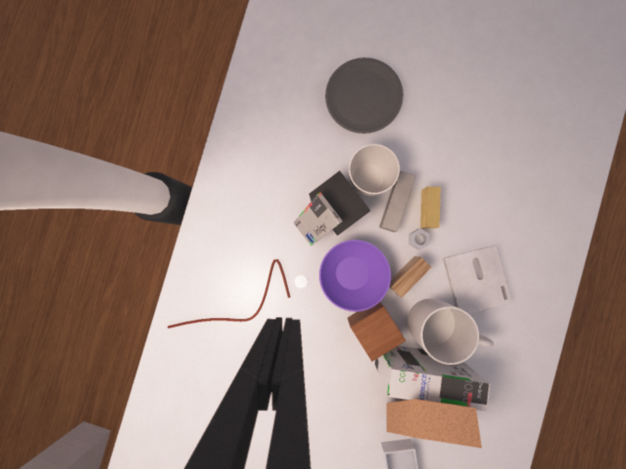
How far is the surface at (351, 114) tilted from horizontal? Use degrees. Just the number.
0
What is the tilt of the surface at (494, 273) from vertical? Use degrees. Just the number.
90
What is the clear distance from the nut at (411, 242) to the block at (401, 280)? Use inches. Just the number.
0.5
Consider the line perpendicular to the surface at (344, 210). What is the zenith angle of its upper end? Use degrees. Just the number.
0
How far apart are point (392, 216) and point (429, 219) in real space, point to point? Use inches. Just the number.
2.4
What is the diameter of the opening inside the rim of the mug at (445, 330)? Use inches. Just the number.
3.2
